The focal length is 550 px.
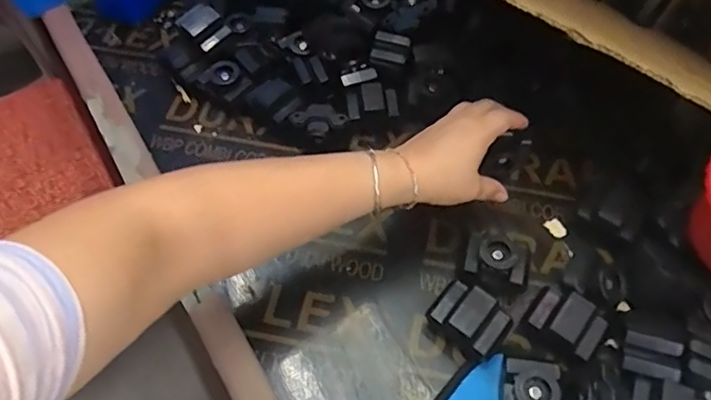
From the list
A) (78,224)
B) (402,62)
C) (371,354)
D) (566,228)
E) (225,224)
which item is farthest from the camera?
(402,62)

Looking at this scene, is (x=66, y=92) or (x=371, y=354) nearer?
(x=371, y=354)

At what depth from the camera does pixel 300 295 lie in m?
0.480

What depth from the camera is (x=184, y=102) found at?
606 millimetres

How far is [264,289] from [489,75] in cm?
31.7

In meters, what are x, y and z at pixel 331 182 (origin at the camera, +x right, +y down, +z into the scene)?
(-0.017, -0.013, 0.400)

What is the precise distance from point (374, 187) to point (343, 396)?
0.166 metres

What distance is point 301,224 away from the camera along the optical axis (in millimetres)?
396

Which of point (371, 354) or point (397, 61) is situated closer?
point (371, 354)

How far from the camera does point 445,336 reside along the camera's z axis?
1.508ft

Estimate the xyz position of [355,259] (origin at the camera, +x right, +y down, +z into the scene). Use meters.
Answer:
(0.000, 0.053, 0.497)

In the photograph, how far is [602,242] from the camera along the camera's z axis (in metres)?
0.496

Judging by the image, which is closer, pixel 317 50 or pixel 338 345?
pixel 338 345

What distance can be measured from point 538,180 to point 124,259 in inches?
15.56

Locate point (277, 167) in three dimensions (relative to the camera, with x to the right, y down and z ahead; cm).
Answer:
(-5.5, -2.3, 39.4)

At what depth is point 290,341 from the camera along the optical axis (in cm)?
45.7

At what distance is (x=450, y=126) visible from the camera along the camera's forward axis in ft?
1.503

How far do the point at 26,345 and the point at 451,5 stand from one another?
0.526 meters

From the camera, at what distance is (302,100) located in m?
0.566

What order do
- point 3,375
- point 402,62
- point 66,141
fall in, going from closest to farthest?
point 3,375 → point 402,62 → point 66,141

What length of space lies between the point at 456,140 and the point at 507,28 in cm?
20.2

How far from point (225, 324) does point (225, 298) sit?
23 mm

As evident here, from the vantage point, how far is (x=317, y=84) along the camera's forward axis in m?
0.566
